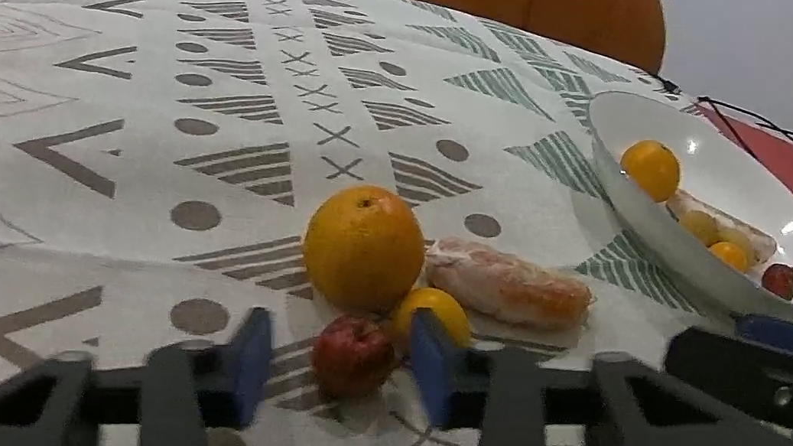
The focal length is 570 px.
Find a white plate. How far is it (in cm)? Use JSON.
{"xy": [717, 174], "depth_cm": 34.7}
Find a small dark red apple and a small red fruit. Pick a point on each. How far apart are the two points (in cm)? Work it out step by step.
Small dark red apple: at (352, 353), depth ≈ 15.5 cm
Small red fruit: at (781, 277), depth ≈ 25.3 cm
Offset in the image plane ≈ 24.8 cm
Depth offset = 25.3 - 15.5 = 9.8 cm
Straight-line distance = sqrt(offset in the image plane^2 + depth offset^2) = sqrt(24.8^2 + 9.8^2) = 26.7 cm
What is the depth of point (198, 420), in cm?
7.5
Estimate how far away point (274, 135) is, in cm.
24.8
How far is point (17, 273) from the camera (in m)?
0.158
